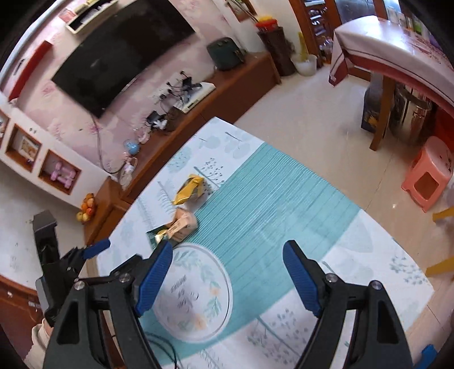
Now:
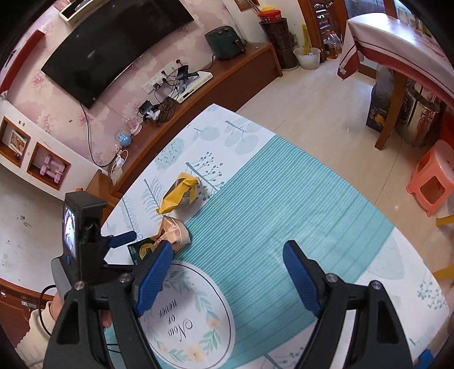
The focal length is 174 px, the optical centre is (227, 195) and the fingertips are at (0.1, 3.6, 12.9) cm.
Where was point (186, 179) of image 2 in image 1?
[195, 178]
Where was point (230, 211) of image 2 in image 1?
[229, 202]
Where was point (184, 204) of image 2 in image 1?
[193, 198]
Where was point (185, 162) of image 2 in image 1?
[193, 166]
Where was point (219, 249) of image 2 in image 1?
[220, 231]
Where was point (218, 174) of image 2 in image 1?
[219, 175]
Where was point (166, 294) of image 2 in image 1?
[177, 271]
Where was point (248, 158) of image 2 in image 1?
[243, 161]
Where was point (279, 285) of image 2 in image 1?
[266, 255]
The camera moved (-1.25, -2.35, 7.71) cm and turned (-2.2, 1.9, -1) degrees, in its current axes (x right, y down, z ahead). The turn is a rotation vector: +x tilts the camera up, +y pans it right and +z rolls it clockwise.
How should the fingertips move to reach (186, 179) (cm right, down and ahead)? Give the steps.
Match in image 1: (195, 178)
Lens distortion: small
Without the rotation = (195, 178) rotated by (2.2, -1.9, 1) degrees = (189, 170)
Disparity in y = 170 − 179 = -9 px, too small to triangulate
Depth ≈ 24.3 cm
Right of the camera = (x − centre x) × depth / focal length = (186 − 227) × 24.3 / 174 = -5.7 cm
Down from the camera = (y − centre y) × depth / focal length = (179 − 195) × 24.3 / 174 = -2.2 cm
Offset = (right, down, depth) − fingertips = (-5.7, -2.2, 24.3) − (0.1, 3.6, 12.9) = (-5.8, -5.8, 11.4) cm
Between the fingers? no
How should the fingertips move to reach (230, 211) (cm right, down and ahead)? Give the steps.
Match in image 1: (229, 202)
Lens distortion: small
Without the rotation = (229, 202) rotated by (2.2, -1.9, 1) degrees = (223, 195)
Disparity in y = 195 − 211 = -16 px
Pixels from centre = 195 − 195 = 0 px
Depth = (focal length × move down − pixels from centre × move ahead) / disparity = (174 × (-2.35) − 0 × 7.71) / (-16) = (-408.9 − 0) / (-16) = -408.9 / (-16) = 25.6 cm
Right of the camera = (x − centre x) × depth / focal length = (230 − 227) × 25.6 / 174 = 0.4 cm
Down from the camera = (y − centre y) × depth / focal length = (211 − 195) × 25.6 / 174 = 2.4 cm
Offset = (right, down, depth) − fingertips = (0.4, 2.4, 25.6) − (0.1, 3.6, 12.9) = (0.3, -1.2, 12.7) cm
Between the fingers? no
